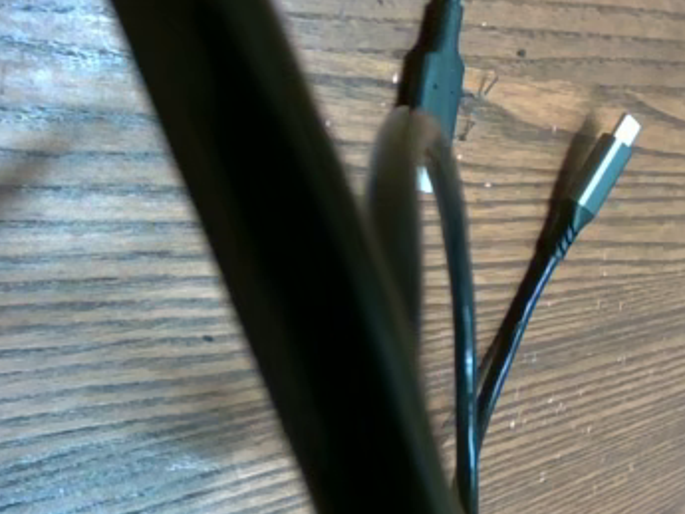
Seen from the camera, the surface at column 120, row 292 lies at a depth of 5 inches.
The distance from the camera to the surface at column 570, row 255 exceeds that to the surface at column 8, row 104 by 3 inches.
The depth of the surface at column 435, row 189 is 6 inches.
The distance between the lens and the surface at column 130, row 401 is 5 inches.
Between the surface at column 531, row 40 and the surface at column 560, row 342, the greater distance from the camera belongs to the surface at column 560, row 342.
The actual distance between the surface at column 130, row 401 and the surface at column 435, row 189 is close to 3 inches.
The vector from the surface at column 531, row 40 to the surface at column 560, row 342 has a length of 3 inches.
